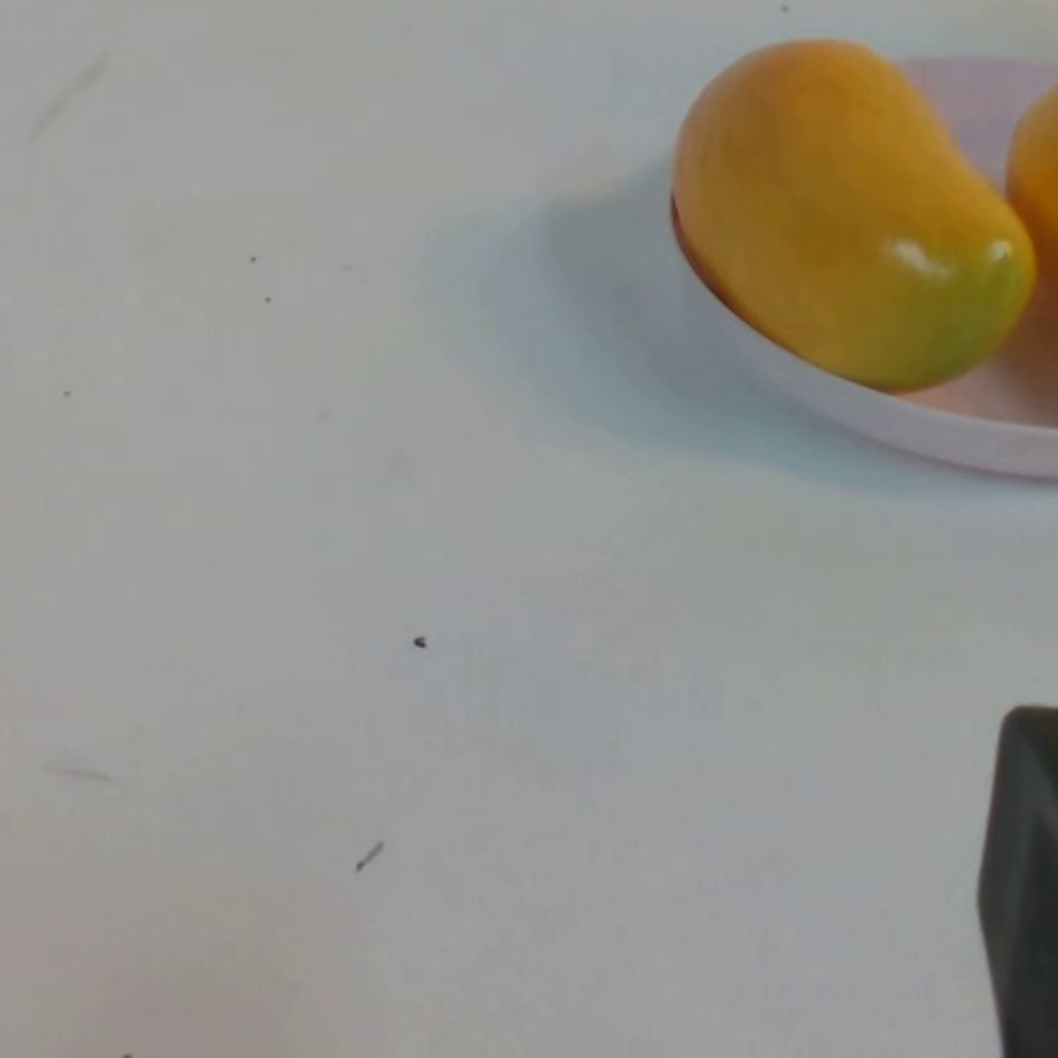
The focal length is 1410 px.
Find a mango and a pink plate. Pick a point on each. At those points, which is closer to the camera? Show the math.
Mango: pixel (838, 219), depth ≈ 29.9 cm
Pink plate: pixel (1056, 407), depth ≈ 33.2 cm
Comparison: 29.9 < 33.2
Closer: mango
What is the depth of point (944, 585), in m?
0.296
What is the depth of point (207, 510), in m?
0.317
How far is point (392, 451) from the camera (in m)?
0.331
